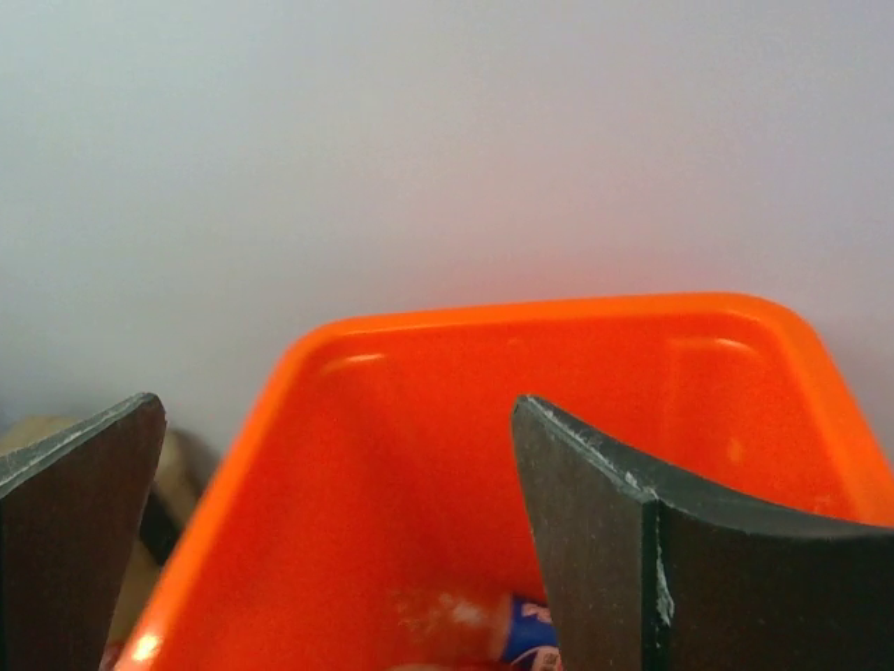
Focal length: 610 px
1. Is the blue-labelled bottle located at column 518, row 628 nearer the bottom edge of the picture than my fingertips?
yes
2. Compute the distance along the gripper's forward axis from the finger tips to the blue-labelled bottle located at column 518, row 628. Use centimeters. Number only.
4.3
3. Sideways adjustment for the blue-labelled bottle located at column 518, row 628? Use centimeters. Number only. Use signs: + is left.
-12.7
